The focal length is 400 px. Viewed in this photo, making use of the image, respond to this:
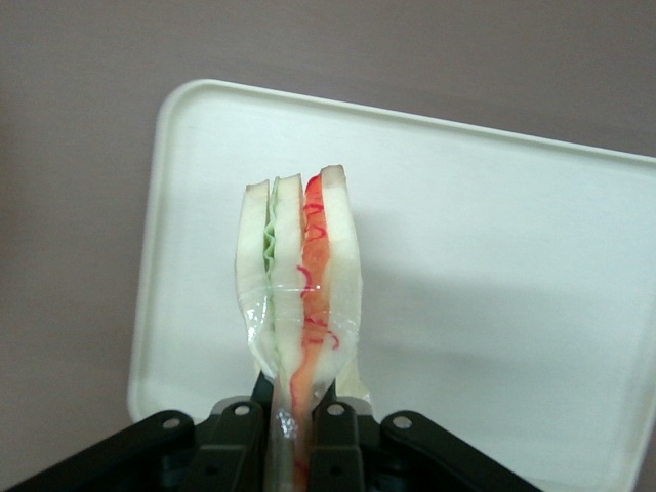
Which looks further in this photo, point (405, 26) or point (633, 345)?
point (633, 345)

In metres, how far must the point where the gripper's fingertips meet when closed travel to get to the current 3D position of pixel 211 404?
0.175

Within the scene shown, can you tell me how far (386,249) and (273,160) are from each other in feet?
0.337

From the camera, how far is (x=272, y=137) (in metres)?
0.278

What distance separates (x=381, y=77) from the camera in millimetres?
272

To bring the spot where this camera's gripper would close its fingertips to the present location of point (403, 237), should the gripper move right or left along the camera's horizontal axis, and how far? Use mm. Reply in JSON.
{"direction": "right", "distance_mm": 64}

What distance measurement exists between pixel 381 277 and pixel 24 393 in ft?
0.967

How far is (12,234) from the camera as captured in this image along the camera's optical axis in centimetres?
29.6

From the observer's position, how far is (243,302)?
0.129 meters

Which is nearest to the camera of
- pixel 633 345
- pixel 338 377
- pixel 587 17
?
pixel 338 377

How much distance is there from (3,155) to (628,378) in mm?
488

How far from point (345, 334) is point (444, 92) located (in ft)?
0.695

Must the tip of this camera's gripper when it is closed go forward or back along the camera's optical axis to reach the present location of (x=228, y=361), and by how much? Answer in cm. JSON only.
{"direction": "forward", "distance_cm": 13.7}

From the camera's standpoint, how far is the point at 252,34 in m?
0.272

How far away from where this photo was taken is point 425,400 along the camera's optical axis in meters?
0.300

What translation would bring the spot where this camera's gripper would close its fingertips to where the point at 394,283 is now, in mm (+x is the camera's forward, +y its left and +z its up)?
(126, -58, 29)

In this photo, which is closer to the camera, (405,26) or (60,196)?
(405,26)

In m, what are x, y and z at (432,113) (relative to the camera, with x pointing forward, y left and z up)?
(0.274, -0.070, 0.095)

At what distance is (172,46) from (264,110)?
0.256 ft

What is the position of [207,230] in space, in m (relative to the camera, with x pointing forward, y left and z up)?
(0.288, 0.089, 0.015)

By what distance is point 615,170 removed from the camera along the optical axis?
0.900 feet

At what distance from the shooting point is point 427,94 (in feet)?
0.894

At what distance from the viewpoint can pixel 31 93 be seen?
0.282 m

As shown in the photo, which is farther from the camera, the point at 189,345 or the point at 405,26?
the point at 189,345

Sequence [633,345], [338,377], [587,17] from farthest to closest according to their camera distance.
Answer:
[633,345] > [587,17] > [338,377]

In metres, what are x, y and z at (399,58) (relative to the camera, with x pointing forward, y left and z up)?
(0.270, -0.047, 0.131)

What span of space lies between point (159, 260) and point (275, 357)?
202mm
